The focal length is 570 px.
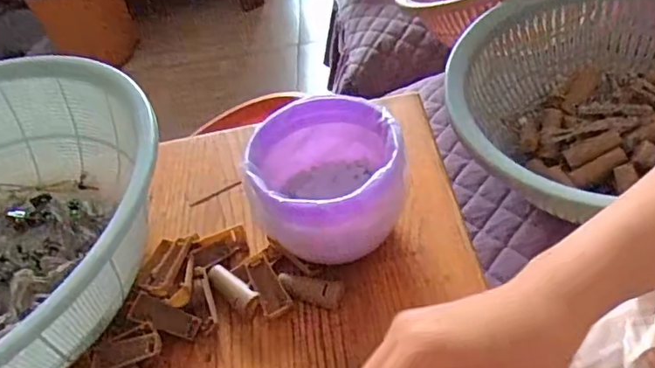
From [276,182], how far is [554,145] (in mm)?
272

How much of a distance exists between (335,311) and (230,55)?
1332mm

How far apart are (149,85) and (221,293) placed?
4.571ft

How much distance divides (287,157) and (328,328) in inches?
5.35

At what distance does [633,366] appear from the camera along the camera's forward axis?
1.120 ft

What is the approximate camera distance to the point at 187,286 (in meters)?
0.396

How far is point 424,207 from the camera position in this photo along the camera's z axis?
0.455m

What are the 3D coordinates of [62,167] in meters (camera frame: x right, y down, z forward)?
(-0.248, -0.016, 0.531)

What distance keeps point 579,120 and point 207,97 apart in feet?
4.406

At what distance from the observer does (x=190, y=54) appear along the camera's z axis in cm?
159.9

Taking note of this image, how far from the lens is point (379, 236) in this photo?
39.7 centimetres

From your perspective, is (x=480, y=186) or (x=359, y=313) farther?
(x=480, y=186)

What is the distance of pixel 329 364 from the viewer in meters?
0.380

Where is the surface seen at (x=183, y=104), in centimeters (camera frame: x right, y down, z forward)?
(-43.9, -24.3, 173.0)

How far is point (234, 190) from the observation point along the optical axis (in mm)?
498

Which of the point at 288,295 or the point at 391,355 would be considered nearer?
the point at 391,355

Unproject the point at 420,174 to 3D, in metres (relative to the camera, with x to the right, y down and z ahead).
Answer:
(0.078, -0.008, 0.475)

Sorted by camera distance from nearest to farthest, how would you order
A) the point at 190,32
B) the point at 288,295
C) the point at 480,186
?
the point at 288,295 → the point at 480,186 → the point at 190,32

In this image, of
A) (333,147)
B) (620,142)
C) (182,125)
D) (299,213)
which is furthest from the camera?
(182,125)

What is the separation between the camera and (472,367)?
240 millimetres

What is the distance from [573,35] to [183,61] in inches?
49.23

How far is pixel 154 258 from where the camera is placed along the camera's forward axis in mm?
452

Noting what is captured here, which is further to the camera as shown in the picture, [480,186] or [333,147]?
[480,186]
